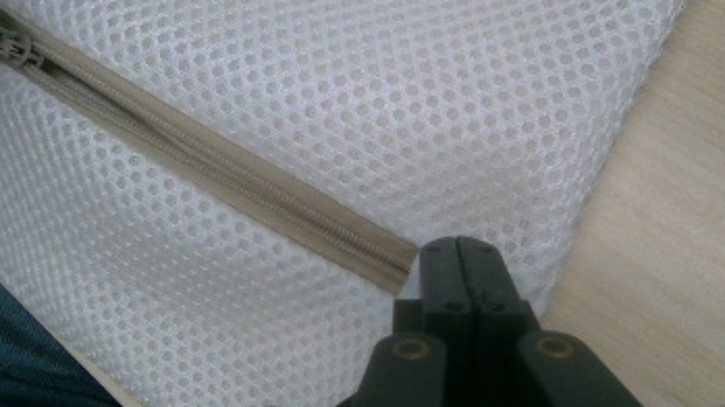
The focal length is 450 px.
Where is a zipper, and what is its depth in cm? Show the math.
Position in the image: (246, 181)
Endpoints: (173, 169), (199, 124)
Apparent size = sqrt((199 - 173)**2 + (169 - 124)**2) = 52 px
True size ~ 1.4 cm
Distance from the camera = focal length * true size / apparent size = 450 * 1.4 / 52 = 12.1 cm
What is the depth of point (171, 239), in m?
0.120
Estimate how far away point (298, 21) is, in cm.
12.4
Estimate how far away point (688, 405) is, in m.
0.104
